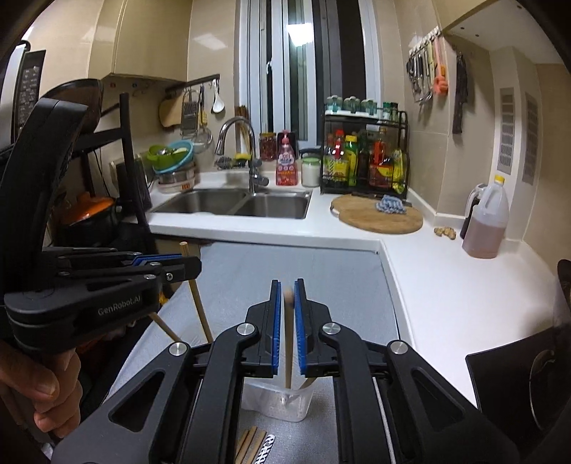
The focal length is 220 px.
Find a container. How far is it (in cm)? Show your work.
Position in the image: (310, 165)
Endpoints: (311, 157), (311, 187)
Span in the image = 187 − 157 = 30 px
Real span ≈ 14.9 cm
Distance from the camera = focal length × real span ÷ span in the image = 220 × 14.9 ÷ 30 = 109.3 cm
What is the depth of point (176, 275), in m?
0.137
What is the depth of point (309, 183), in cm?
106.7
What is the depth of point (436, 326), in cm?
29.8
